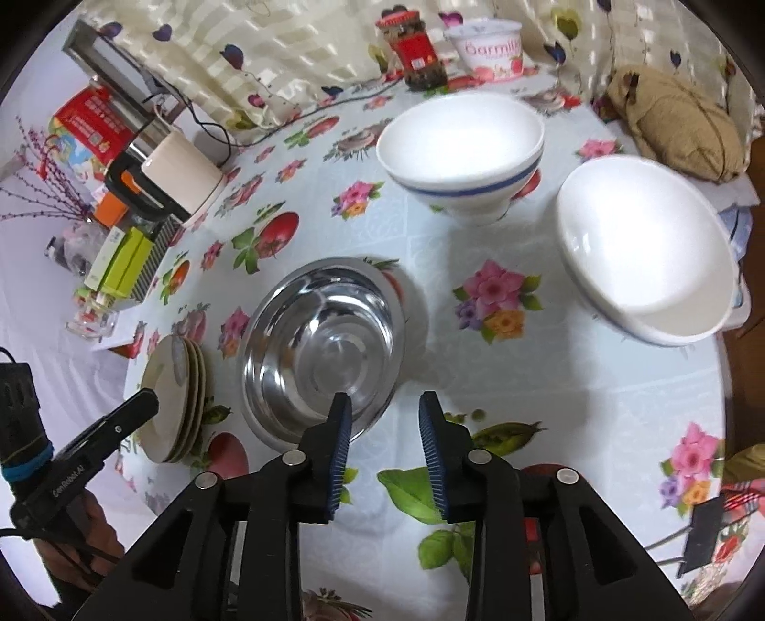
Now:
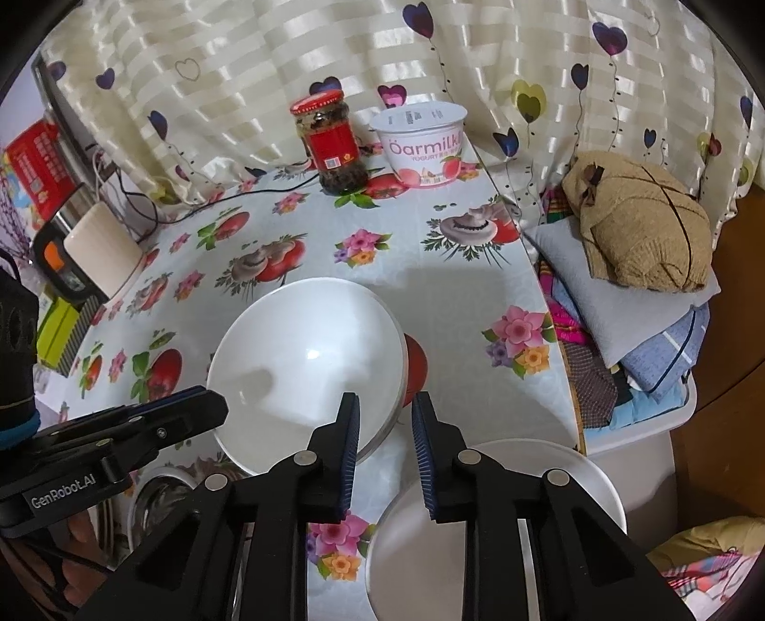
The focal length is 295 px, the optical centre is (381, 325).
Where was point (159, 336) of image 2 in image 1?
[264, 211]
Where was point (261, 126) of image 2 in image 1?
[335, 50]
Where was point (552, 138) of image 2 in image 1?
[592, 52]
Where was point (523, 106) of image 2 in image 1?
[562, 28]
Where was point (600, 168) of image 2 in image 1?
[636, 74]
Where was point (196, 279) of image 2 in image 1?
[298, 164]
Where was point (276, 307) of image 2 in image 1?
[424, 114]
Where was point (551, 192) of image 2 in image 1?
[599, 101]
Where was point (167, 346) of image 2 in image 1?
[277, 213]
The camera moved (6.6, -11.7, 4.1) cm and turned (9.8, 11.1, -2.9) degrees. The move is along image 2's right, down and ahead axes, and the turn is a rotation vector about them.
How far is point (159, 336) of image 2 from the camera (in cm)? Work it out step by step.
Match in image 1: (264, 211)
Lens distortion: too large to triangulate
Depth by eye ≈ 29.7 cm
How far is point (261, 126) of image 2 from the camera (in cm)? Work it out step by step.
Match in image 1: (335, 50)
Lens distortion: too large to triangulate
Depth by eye ≈ 38.1 cm
